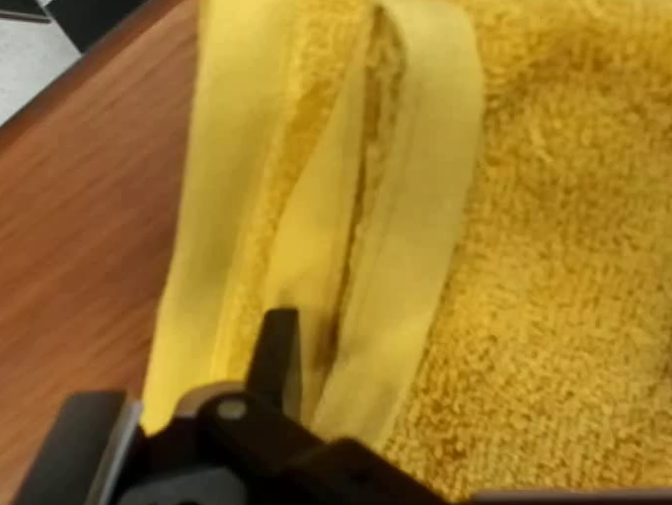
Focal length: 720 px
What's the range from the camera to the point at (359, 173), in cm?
Approximately 15.0 cm.
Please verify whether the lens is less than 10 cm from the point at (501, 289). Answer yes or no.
No
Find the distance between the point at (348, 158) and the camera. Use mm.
Approximately 150 mm.
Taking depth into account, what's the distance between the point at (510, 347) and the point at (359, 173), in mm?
Looks like 50 mm.
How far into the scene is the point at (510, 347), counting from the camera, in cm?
Looks like 15.6 cm.
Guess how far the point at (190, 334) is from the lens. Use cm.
Approximately 16.9 cm.
